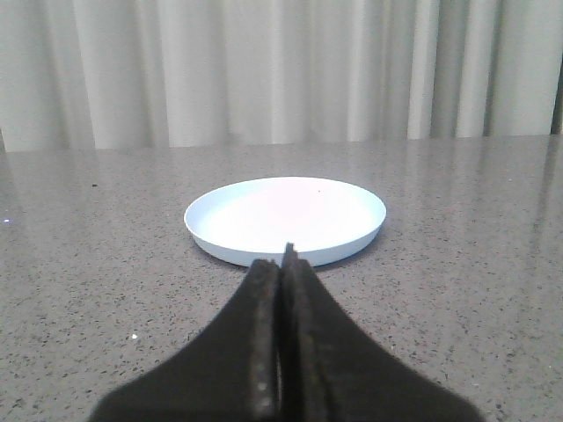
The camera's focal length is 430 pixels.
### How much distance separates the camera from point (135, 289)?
Roughly 31.7 cm from the viewpoint.

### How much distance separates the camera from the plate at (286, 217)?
Roughly 43.4 cm from the viewpoint.

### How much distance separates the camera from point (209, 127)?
Roughly 74.9 cm from the viewpoint.

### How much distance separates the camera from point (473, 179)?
Roughly 52.6 cm from the viewpoint.

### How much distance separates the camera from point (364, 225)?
Roughly 39.8 cm from the viewpoint.

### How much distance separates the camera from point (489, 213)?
Roughly 42.6 cm from the viewpoint.

